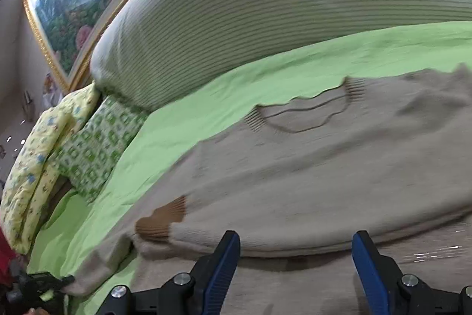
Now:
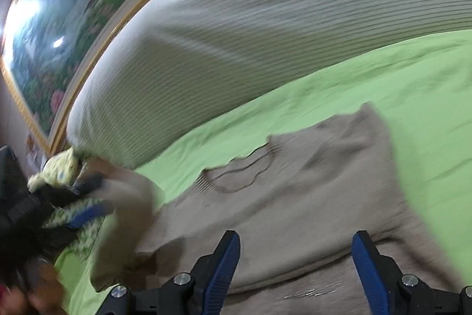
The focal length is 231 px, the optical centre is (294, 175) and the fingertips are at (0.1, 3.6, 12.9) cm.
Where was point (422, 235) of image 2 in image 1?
out of view
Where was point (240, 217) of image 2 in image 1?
[310, 159]
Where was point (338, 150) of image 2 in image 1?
[441, 101]
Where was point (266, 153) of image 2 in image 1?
[341, 95]
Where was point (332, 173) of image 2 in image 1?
[435, 123]
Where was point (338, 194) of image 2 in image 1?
[450, 145]
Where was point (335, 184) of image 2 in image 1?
[441, 134]
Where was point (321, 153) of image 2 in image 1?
[421, 100]
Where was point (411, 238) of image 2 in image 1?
out of view
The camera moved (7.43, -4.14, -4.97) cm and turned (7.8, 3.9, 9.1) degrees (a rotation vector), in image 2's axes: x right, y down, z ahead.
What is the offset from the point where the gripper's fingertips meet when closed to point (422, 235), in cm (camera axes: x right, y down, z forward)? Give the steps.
Match in image 1: out of view, so can't triangulate
Depth by eye ≈ 16.2 cm
Right of the camera ≈ 10.5 cm
Down from the camera ≈ 4.9 cm
From the fingertips = (right, down, depth) − fingertips = (10.5, 4.9, 16.2) − (0.1, 3.6, 12.9) = (10.4, 1.3, 3.3) cm
Between the fingers? no
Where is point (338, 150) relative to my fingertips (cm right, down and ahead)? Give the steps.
Match in image 1: (441, 101)
Lens distortion: too large to triangulate
Depth by eye ≈ 28.2 cm
Right of the camera ≈ 5.5 cm
Down from the camera ≈ -3.2 cm
From the fingertips = (right, down, depth) − fingertips = (5.5, -3.2, 28.2) − (0.1, 3.6, 12.9) = (5.4, -6.8, 15.3) cm
Between the fingers? no
